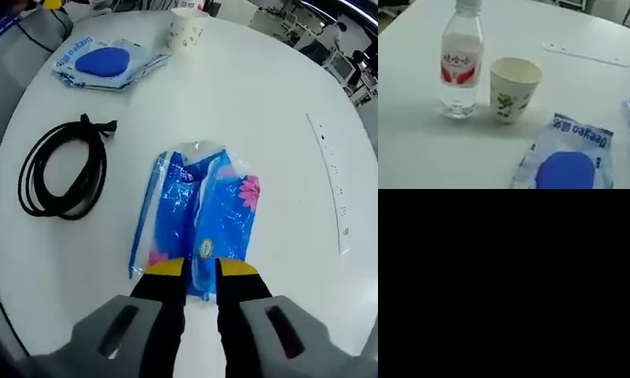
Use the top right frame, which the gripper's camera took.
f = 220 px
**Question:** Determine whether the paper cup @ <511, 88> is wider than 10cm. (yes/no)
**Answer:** No.

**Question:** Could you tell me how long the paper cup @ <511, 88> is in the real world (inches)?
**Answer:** 3.8in.

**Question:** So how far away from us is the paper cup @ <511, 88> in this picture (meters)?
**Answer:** 0.286m.

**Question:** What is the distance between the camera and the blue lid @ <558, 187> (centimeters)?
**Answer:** 25.7cm.

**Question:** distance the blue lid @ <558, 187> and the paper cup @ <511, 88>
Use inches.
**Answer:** 5.4in.

